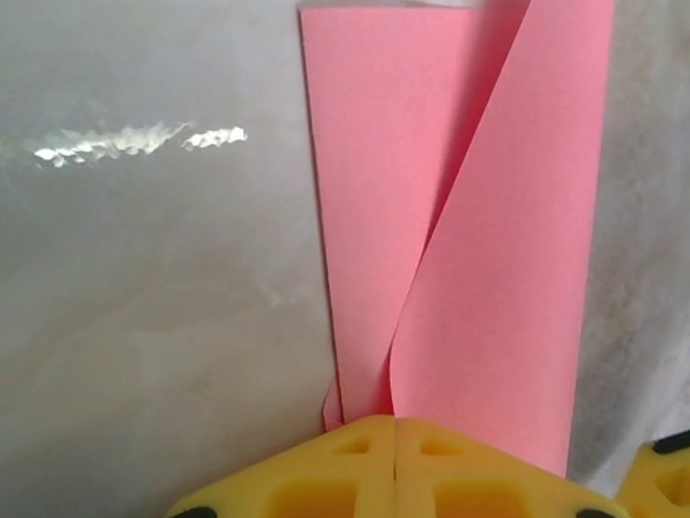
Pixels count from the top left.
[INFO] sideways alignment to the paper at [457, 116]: 1.0 centimeters to the right.
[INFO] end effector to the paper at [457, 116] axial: 2.9 centimeters.
